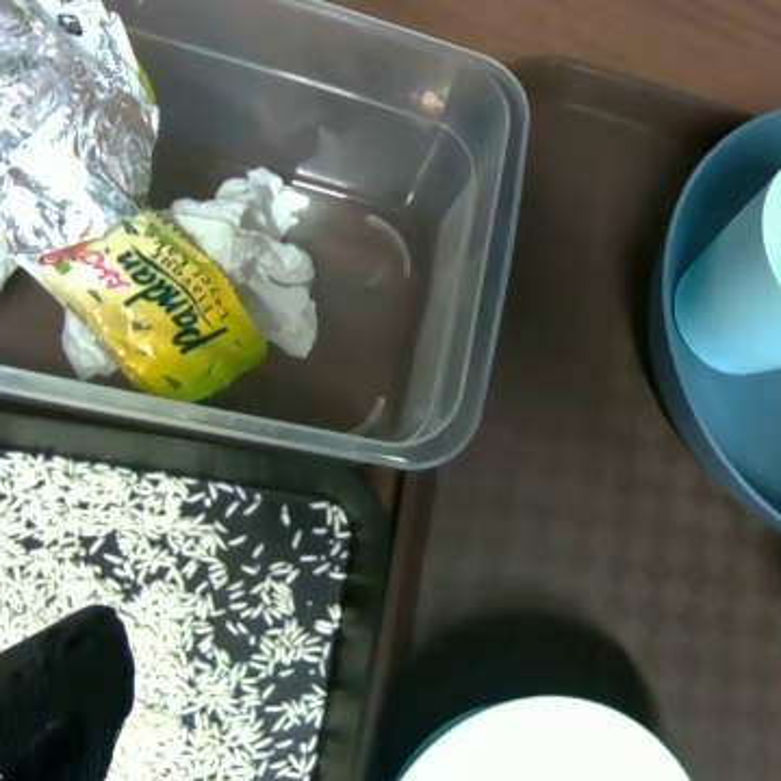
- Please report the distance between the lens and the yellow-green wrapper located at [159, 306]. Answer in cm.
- 24 cm.
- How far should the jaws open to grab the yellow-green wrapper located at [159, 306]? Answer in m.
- 0.06 m.
